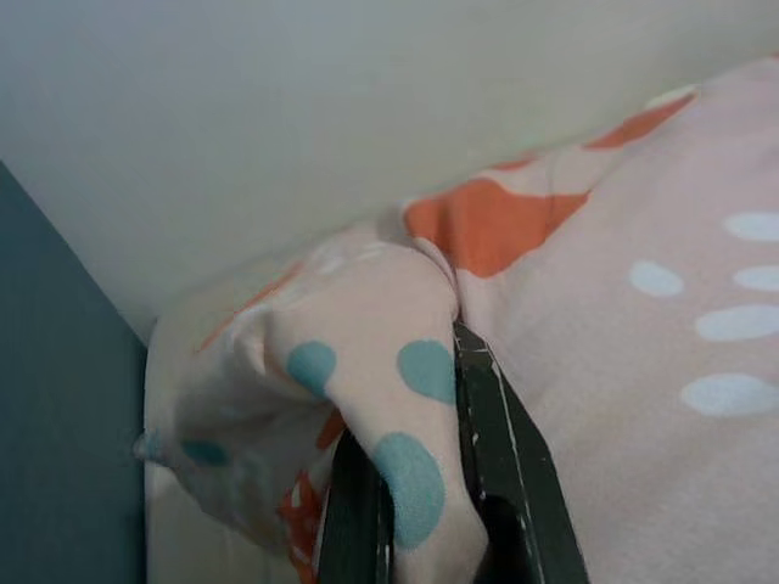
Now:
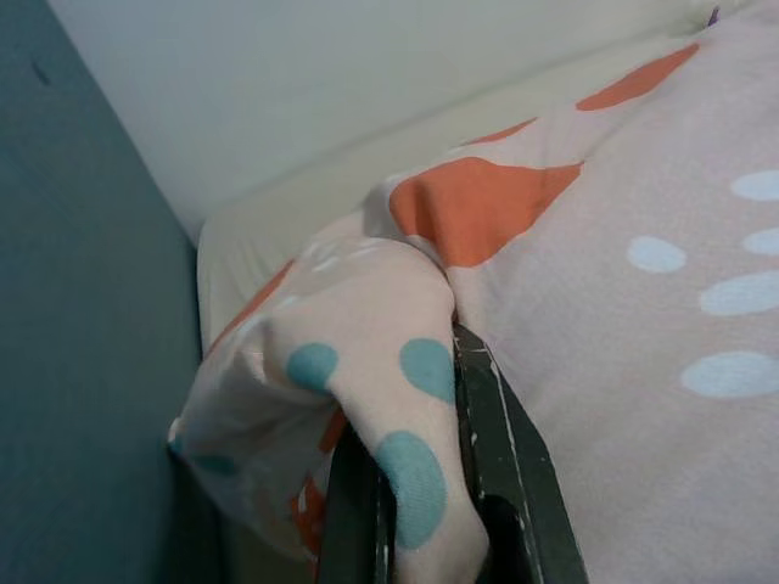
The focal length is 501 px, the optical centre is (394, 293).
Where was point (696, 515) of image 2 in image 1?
moved
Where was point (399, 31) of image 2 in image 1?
[340, 142]
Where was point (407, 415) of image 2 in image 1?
moved
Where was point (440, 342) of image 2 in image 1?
moved
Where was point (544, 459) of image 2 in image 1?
on the gripper
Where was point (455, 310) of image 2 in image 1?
moved
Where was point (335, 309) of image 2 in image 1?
moved
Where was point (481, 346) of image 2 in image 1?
on the gripper
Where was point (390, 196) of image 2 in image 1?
moved
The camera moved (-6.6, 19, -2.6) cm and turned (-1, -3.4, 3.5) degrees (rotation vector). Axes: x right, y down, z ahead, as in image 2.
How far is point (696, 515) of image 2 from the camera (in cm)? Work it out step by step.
In image 1: it moved, so can't triangulate
Depth by eye ≈ 7.1 cm
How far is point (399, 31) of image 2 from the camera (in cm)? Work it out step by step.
In image 1: (340, 142)
Lens distortion: small
Corrected for the turn = (340, 142) rotated by (1, 3.4, -3.5) degrees = (360, 136)
Parallax in y = 136 - 31 = 105 px
Pixels from centre = 136 - 293 = -157 px
Depth = (focal length × move down - pixels from centre × move ahead) / parallax = (501 × 19 - (-157) × (-2.6)) / 105 = (9519 - 408.2) / 105 = 9110.8 / 105 = 86.8 cm
